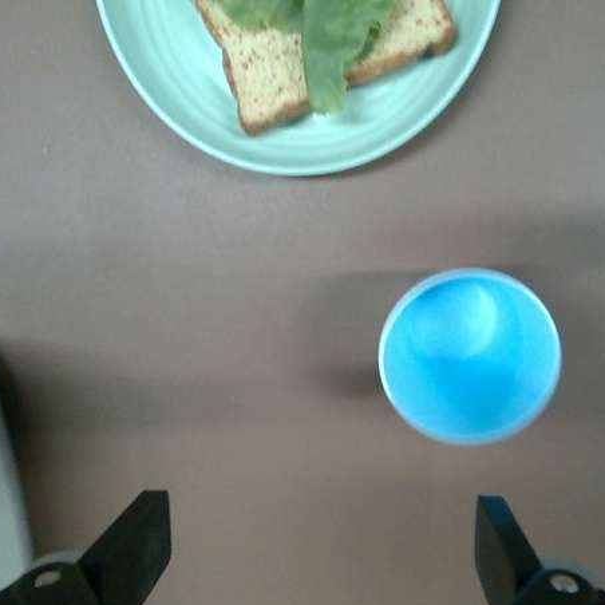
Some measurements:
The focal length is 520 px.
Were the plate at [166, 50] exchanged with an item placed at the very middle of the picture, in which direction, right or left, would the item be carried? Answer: left
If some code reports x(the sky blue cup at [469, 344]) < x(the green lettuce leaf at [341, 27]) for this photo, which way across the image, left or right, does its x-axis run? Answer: left
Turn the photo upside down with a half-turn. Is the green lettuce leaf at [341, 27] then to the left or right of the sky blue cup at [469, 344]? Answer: right
